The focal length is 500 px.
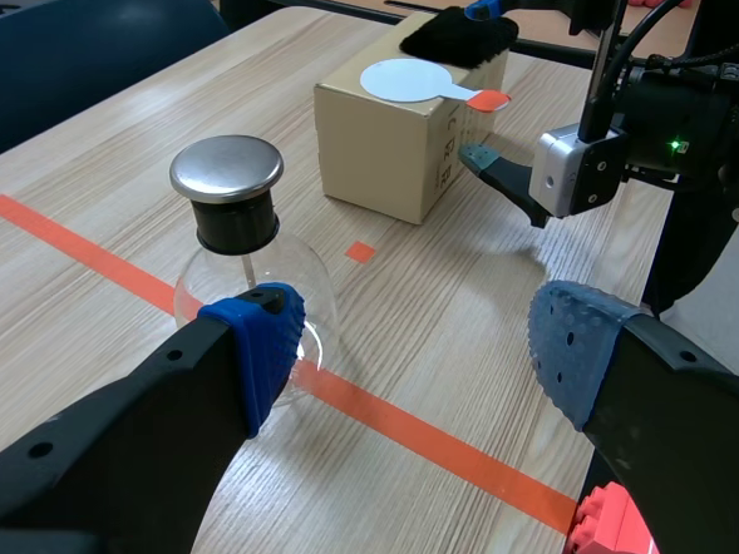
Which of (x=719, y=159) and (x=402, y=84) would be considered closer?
(x=719, y=159)

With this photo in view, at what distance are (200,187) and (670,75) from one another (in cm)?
26.0

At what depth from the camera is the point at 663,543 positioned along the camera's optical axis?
0.090 metres

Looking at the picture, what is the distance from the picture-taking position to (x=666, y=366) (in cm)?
8.6

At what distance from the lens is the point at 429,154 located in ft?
1.211

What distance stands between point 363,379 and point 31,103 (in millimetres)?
490

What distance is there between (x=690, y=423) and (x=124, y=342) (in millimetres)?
338

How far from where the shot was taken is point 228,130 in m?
0.513

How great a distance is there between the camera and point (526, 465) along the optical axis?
276 mm

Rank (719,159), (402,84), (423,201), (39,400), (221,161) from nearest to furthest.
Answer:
(221,161) → (719,159) → (39,400) → (402,84) → (423,201)

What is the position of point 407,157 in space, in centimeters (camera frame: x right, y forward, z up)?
(2.8, 37.1, 9.0)

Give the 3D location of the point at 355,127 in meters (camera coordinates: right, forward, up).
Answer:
(-0.010, 0.376, 0.114)

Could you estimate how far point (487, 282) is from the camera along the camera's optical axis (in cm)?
37.0

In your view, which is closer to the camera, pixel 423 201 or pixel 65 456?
pixel 65 456

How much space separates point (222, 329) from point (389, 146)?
295mm

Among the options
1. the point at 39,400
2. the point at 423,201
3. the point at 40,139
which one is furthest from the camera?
the point at 40,139

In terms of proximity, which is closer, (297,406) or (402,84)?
(297,406)

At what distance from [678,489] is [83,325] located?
0.366 meters

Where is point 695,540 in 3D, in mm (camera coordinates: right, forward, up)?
(55, 81, -45)

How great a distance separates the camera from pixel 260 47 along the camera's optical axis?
648 millimetres

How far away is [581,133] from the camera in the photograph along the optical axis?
27.2cm

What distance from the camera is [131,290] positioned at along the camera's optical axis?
1.207 ft

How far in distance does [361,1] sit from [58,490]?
0.810m
